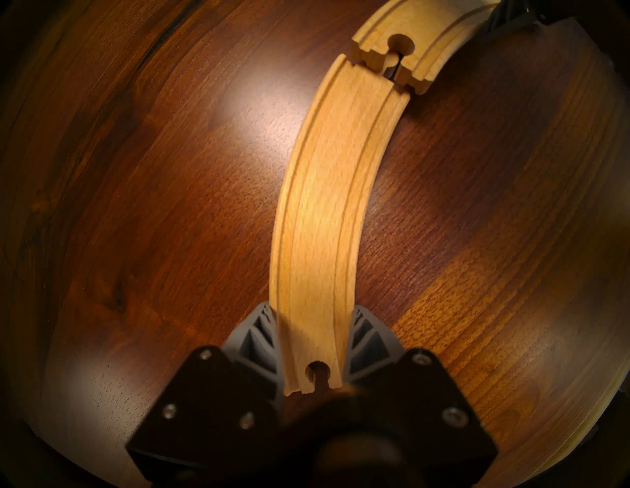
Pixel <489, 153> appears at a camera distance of 11cm.
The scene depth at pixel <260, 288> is 13cm.
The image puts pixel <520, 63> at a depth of 11cm.
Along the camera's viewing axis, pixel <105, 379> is 14cm out.
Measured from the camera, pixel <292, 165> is 11cm away.
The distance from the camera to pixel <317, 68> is 12cm.
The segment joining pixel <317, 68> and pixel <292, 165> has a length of 6cm.
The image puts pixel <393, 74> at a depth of 11cm.
